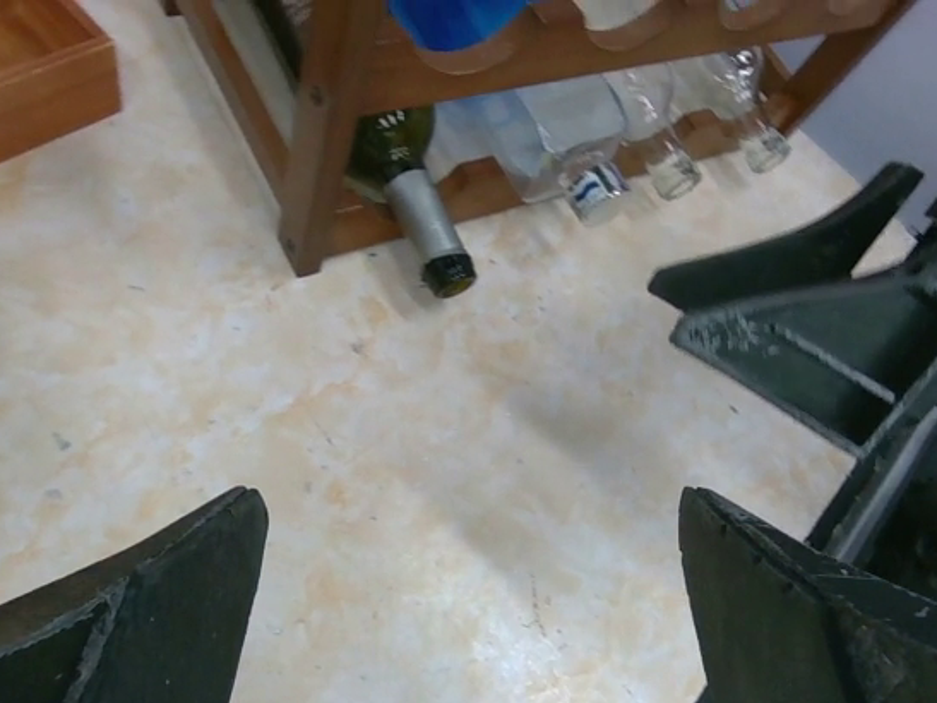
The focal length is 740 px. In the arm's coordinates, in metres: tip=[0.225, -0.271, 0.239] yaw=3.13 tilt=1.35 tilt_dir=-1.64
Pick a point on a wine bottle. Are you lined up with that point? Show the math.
Wine bottle: pixel (389, 179)
Spot straight below the gripper: (338, 669)
Error right in the picture ≈ 0.001 m
Error up in the picture ≈ 0.254 m
Picture right, in the arm's axes = (cos(yaw), sin(yaw)) = (cos(3.13), sin(3.13)) = (-1.000, 0.012)
Picture up, in the arm's axes = (-sin(yaw), cos(yaw)) = (-0.012, -1.000)
Move = error right × picture right + error up × picture up = 0.001 × (-1.000, 0.012) + 0.254 × (-0.012, -1.000) = (-0.004, -0.254) m
New position = tip + move = (0.225, -0.271) + (-0.004, -0.254) = (0.221, -0.525) m
Length of the move = √((-0.004)² + (-0.254)²) = 0.254 m
Lined up (within 0.02 m)? 0.254 ≥ 0.02, so no
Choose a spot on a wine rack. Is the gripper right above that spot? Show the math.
Wine rack: pixel (369, 76)
Spot straight below the gripper: (338, 669)
Error right in the picture ≈ -0.023 m (as if seen from straight overhead; perspective puts the point's pixel right of the landing spot)
Error up in the picture ≈ 0.216 m
Picture right, in the arm's axes = (cos(yaw), sin(yaw)) = (cos(3.13), sin(3.13)) = (-1.000, 0.012)
Picture up, in the arm's axes = (-sin(yaw), cos(yaw)) = (-0.012, -1.000)
Move = error right × picture right + error up × picture up = -0.023 × (-1.000, 0.012) + 0.216 × (-0.012, -1.000) = (0.020, -0.216) m
New position = tip + move = (0.225, -0.271) + (0.020, -0.216) = (0.245, -0.487) m
Length of the move = √(0.020² + (-0.216)²) = 0.217 m
Lined up (within 0.02 m)? 0.217 ≥ 0.02, so no
